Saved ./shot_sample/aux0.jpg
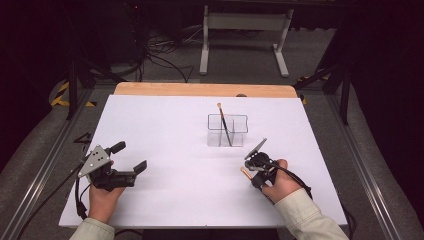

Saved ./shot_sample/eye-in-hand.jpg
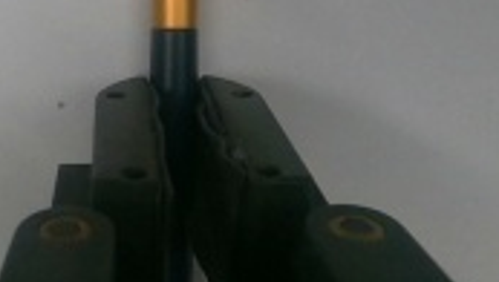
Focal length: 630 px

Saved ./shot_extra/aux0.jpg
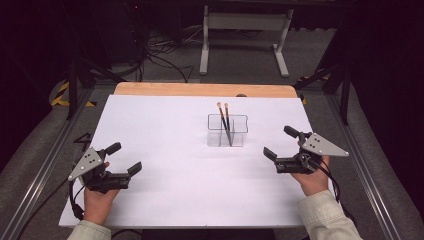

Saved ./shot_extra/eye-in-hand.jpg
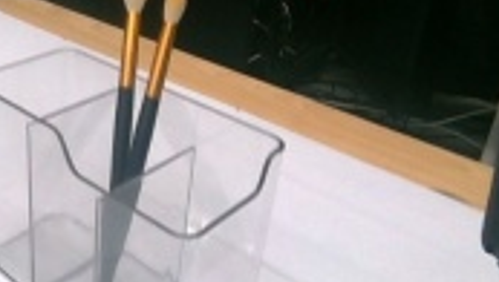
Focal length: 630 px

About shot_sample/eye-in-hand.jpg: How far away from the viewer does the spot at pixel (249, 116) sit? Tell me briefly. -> Around 8.4 centimetres.
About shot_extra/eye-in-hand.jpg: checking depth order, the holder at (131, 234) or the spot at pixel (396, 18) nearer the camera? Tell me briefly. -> Closer: the holder at (131, 234)
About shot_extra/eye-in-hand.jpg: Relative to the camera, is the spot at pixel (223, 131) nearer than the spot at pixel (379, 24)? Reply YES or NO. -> YES.
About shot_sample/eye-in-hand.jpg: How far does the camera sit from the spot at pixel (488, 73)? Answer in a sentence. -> I'd estimate 11.6 centimetres.
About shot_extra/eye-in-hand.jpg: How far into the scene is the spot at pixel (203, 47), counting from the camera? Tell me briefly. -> 179.3 centimetres, roughly.
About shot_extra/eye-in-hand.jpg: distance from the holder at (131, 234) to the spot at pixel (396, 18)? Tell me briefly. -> About 175.5 centimetres.
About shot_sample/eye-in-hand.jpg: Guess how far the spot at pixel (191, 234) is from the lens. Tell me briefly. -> Approximately 9.2 centimetres.
